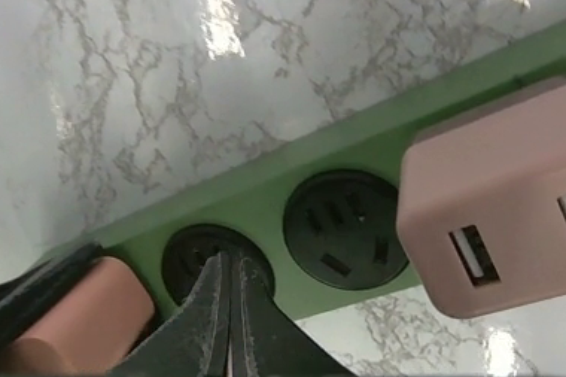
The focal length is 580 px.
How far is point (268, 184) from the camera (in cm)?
16.3
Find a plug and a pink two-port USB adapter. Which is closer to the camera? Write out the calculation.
Plug: at (70, 315), depth ≈ 16.0 cm
Pink two-port USB adapter: at (532, 195), depth ≈ 10.6 cm
Comparison: 10.6 < 16.0
Closer to the camera: pink two-port USB adapter
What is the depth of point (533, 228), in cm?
10.9
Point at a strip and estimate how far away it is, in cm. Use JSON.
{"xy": [539, 54], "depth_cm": 13.6}
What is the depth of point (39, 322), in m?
0.158
